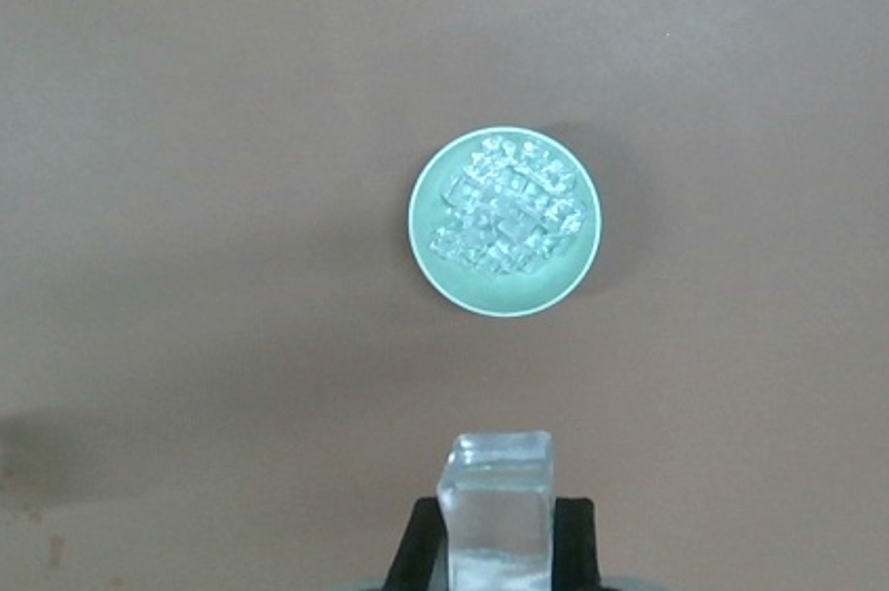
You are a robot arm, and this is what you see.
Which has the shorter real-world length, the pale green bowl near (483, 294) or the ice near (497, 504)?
The ice.
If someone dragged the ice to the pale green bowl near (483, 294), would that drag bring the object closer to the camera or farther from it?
Farther.
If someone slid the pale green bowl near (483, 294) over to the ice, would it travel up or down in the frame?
Down.
